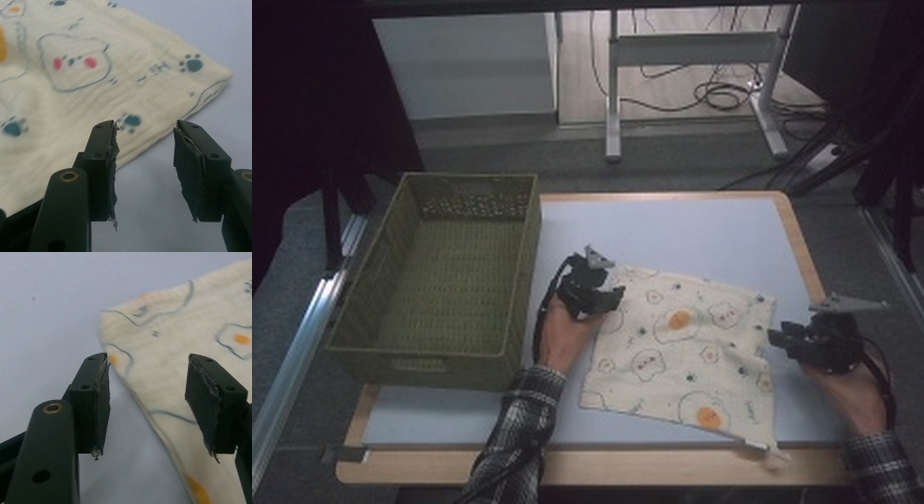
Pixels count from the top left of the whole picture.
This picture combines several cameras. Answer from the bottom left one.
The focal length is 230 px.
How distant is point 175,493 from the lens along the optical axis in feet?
0.346

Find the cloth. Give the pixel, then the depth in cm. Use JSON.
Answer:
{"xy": [235, 346], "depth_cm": 14.4}

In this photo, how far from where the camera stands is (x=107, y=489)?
107 millimetres

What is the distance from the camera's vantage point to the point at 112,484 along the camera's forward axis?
10.8 cm

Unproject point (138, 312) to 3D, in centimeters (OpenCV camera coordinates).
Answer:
(0.9, -4.6, 16.0)

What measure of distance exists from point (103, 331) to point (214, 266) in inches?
4.33

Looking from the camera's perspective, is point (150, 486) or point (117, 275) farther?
point (117, 275)

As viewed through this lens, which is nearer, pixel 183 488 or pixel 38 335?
pixel 183 488

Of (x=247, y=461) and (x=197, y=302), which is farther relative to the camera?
(x=197, y=302)

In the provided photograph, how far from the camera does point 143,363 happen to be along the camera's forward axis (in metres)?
0.140

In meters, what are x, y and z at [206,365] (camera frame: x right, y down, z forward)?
(0.033, -0.005, 0.091)

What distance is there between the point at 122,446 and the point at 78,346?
7.0 cm

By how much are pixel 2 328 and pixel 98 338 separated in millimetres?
66

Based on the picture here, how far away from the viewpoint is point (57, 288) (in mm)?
174

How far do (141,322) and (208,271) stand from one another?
0.253 ft

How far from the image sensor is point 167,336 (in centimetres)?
15.0

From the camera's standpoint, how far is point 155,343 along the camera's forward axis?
0.481ft

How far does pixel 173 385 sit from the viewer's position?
132mm
